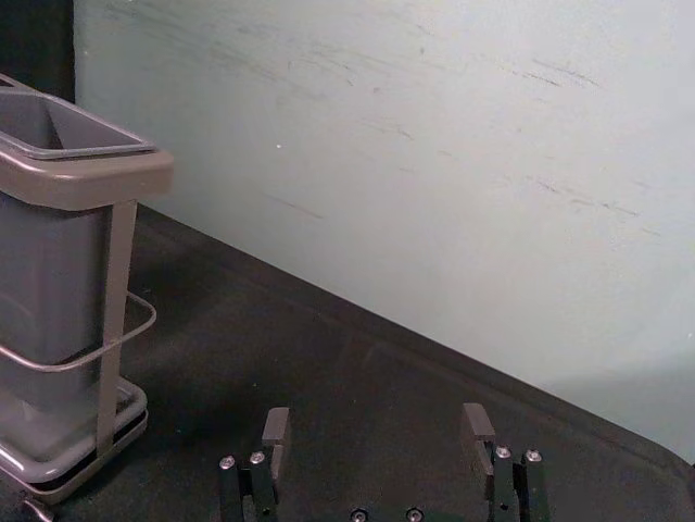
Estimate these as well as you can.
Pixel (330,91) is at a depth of 656 mm.
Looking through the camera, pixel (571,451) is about 344 mm away.
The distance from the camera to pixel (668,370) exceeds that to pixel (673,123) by 113 mm.
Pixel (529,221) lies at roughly 634 mm from the camera.
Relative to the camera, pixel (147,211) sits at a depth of 444 mm.
